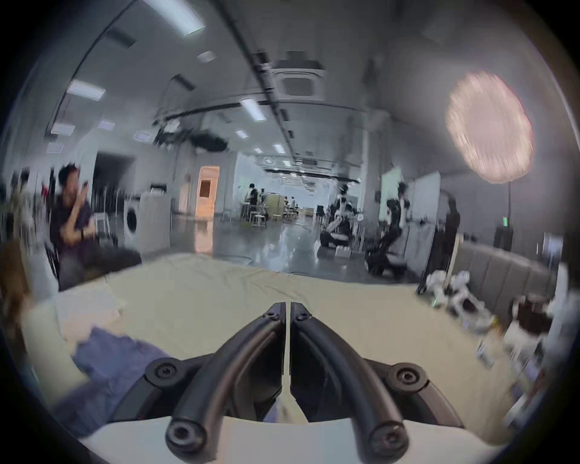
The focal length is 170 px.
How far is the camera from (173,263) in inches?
32.79

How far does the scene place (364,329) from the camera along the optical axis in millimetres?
519

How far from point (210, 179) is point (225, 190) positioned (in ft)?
2.635

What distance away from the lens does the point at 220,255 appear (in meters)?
2.562

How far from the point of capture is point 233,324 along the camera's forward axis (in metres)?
0.475

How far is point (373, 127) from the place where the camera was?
379.6 cm

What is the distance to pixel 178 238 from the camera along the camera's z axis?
3.093 meters

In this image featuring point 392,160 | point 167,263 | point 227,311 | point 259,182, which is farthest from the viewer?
point 259,182

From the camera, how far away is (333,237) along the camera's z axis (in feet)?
12.608

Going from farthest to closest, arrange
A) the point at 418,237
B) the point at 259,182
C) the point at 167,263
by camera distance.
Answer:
the point at 259,182 > the point at 418,237 > the point at 167,263

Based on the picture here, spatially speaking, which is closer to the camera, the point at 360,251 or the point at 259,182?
the point at 360,251

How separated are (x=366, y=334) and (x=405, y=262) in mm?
2458

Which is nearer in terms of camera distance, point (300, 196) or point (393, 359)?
point (393, 359)

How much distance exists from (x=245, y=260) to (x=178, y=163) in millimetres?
6074

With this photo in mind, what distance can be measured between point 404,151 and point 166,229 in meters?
7.593

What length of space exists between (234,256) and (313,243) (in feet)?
7.806

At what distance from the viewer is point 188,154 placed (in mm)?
5831

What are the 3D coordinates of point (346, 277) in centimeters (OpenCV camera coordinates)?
(81.9, 64.6, 234.0)

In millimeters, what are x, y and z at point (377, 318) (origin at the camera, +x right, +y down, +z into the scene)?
(357, 353, 590)

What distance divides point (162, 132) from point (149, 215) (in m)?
5.528

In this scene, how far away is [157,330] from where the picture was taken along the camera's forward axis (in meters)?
0.340

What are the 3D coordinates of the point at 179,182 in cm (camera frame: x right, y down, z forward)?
(-454.6, -207.3, 587.7)

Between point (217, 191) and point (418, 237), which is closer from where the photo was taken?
point (418, 237)
